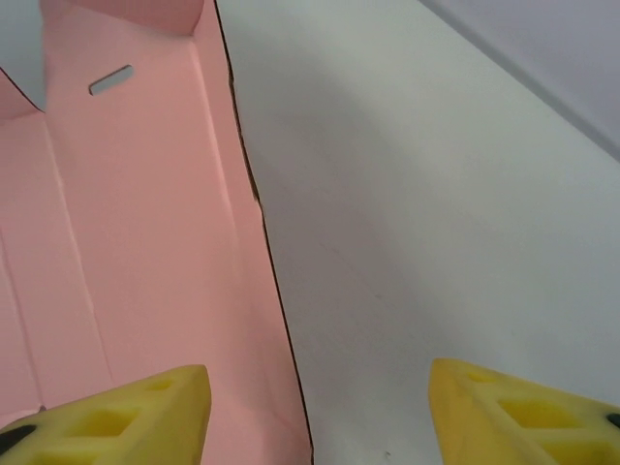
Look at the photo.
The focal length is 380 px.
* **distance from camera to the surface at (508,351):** 0.250 m
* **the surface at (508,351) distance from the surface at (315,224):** 0.156 m
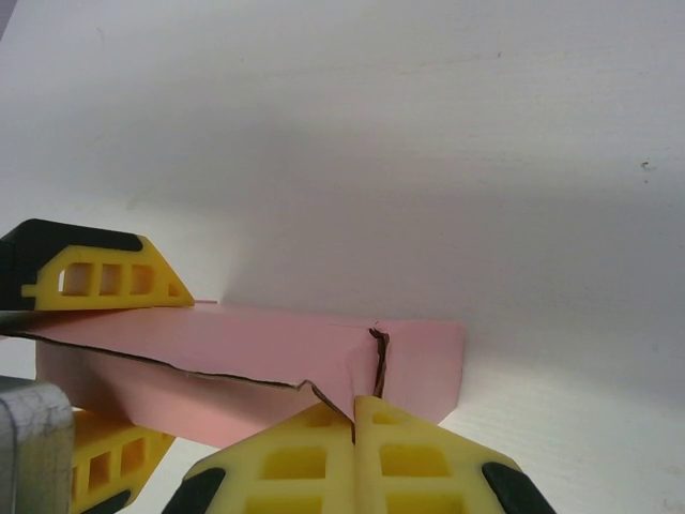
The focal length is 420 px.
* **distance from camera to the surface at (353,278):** 0.226 m
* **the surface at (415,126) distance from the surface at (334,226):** 0.072 m
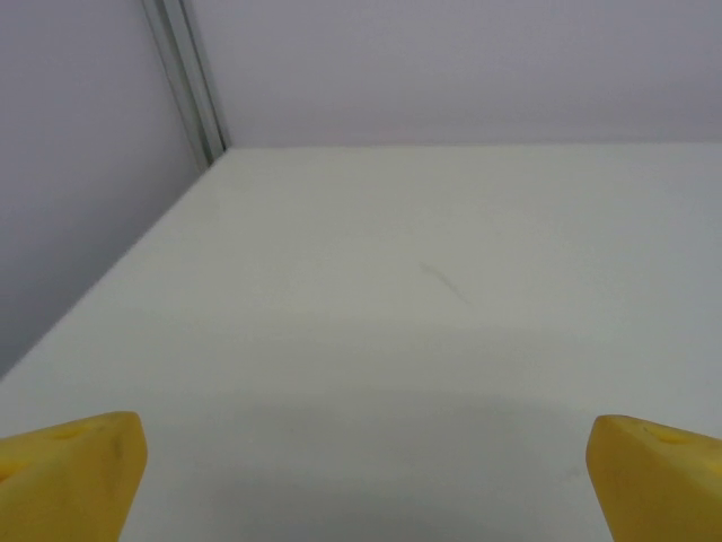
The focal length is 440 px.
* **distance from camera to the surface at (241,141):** 0.507 m
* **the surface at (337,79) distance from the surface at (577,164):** 0.242 m
